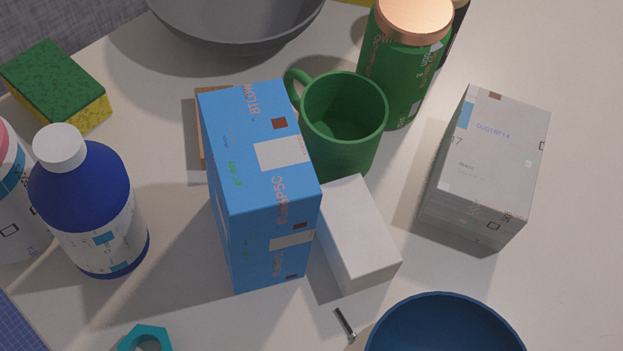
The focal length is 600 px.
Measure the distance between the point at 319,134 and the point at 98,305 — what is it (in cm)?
23.1

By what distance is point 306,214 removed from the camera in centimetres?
40.3

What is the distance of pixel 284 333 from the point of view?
0.495 m

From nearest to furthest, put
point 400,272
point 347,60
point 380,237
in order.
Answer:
point 380,237, point 400,272, point 347,60

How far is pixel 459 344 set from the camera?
496 mm

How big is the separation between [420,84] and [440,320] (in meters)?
0.208

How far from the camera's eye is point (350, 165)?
53.3 centimetres

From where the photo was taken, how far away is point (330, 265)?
0.525 m

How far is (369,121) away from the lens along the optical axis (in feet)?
1.876

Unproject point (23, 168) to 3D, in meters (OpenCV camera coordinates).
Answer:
(-0.210, -0.005, 0.437)

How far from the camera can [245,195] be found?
0.377 metres

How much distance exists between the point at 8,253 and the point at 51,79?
16.6 cm

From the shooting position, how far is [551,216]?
0.572 meters

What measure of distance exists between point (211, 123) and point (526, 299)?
0.321 m

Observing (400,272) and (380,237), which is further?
(400,272)

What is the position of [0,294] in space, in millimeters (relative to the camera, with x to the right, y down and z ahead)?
(-682, 261, 1310)

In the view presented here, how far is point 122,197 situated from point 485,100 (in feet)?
1.087

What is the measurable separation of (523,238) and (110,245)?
36.5 cm

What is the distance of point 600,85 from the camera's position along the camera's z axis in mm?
658

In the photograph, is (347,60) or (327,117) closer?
(327,117)

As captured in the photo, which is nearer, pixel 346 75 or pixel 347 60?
pixel 346 75

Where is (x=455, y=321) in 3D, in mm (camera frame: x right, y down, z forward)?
(119, 120, 494)

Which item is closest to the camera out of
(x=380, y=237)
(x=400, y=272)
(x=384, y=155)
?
(x=380, y=237)
